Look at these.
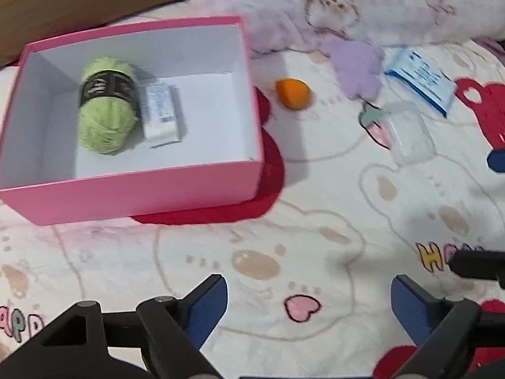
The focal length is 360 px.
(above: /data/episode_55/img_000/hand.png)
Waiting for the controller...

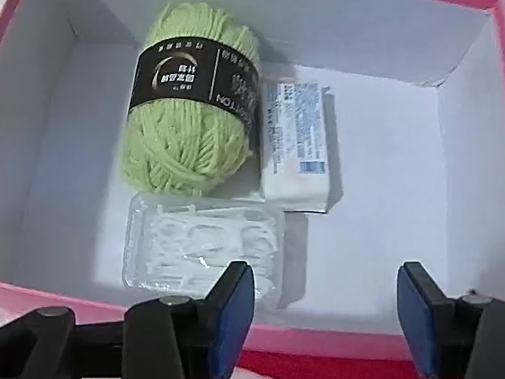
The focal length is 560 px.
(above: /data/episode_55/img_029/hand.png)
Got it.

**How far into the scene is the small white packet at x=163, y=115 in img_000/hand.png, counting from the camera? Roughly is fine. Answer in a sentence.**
The small white packet at x=163, y=115 in img_000/hand.png lies at roughly 0.41 meters from the camera.

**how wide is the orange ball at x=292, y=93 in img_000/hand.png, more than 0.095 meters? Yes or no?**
no

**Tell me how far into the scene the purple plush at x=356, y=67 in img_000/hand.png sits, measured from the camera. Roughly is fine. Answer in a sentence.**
Seen from the camera, the purple plush at x=356, y=67 in img_000/hand.png lies at a depth of 0.49 meters.

